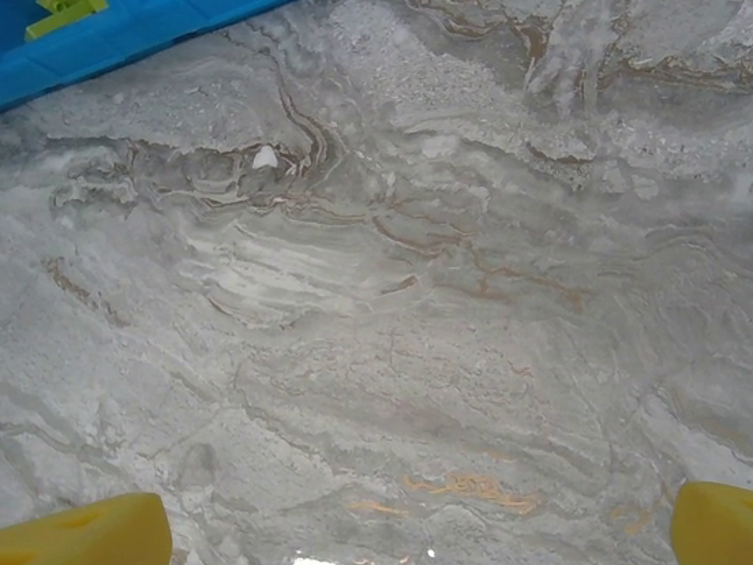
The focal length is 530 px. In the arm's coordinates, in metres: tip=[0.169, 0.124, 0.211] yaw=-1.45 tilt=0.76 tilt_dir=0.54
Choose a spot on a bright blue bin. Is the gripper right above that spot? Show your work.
Bright blue bin: at (146, 17)
Going straight down, the gripper lands at: (560, 464)
Offset right in the image ≈ -0.261 m
Offset up in the image ≈ 0.319 m
Image right, in the arm's axes = (cos(yaw), sin(yaw)) = (cos(-1.45), sin(-1.45)) = (0.121, -0.993)
Image up, in the arm's axes = (-sin(yaw), cos(yaw)) = (0.993, 0.121)
Move = offset right × image right + offset up × image up = -0.261 × (0.121, -0.993) + 0.319 × (0.993, 0.121) = (0.285, 0.298) m
Goal = tip + move = (0.169, 0.124) + (0.285, 0.298) = (0.454, 0.422) m
Length of the move = √(0.285² + 0.298²) = 0.412 m
Lined up (within 0.02 m)? 0.412 ≥ 0.02, so no
